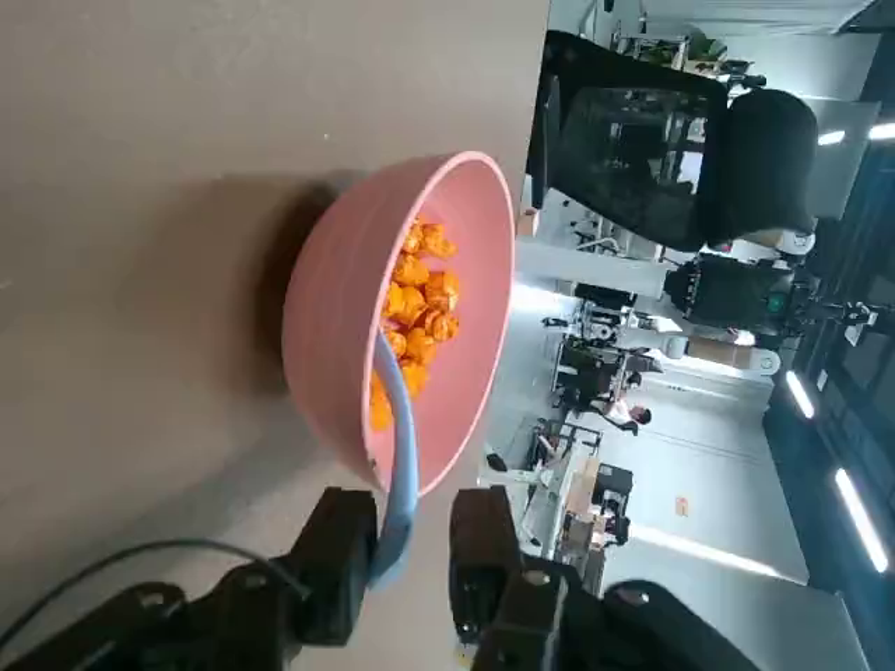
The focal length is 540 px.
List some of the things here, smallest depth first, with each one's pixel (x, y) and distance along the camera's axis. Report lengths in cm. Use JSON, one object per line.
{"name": "pink bowl", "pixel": [339, 283], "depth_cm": 15.9}
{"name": "orange popcorn", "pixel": [381, 408], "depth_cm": 23.2}
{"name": "orange popcorn", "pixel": [413, 242], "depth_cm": 23.3}
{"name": "orange popcorn", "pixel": [434, 243], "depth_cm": 24.3}
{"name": "orange popcorn", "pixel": [393, 305], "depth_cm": 24.3}
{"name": "orange popcorn", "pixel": [409, 270], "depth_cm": 24.4}
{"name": "orange popcorn", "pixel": [397, 341], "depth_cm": 24.9}
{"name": "orange popcorn", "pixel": [414, 373], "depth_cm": 25.4}
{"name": "orange popcorn", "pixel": [414, 304], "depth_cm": 25.6}
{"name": "orange popcorn", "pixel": [442, 290], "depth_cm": 25.7}
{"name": "orange popcorn", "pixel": [421, 347], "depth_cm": 25.8}
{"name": "orange popcorn", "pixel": [438, 325], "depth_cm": 26.1}
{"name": "black office chair", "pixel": [659, 153], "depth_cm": 116.0}

